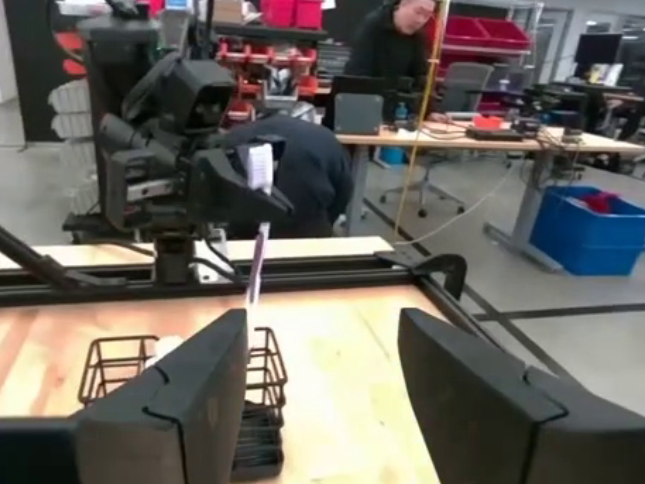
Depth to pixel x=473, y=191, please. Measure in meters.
4.233
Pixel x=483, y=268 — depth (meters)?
2.791
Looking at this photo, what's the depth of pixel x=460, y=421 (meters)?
0.079
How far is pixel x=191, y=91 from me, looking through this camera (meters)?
0.338
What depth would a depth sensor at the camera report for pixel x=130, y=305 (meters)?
0.579
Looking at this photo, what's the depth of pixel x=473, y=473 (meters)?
0.075
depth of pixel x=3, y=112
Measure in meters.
4.717
